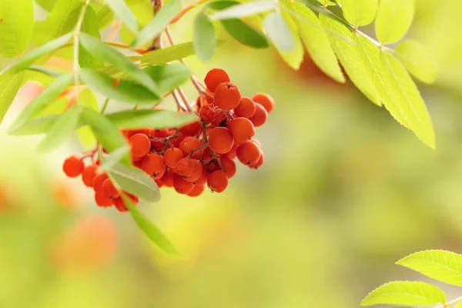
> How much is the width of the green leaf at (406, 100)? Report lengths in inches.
0.6 in
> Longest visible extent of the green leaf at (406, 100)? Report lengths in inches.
1.7 in
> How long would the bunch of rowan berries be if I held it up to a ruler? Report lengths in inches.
3.2 in
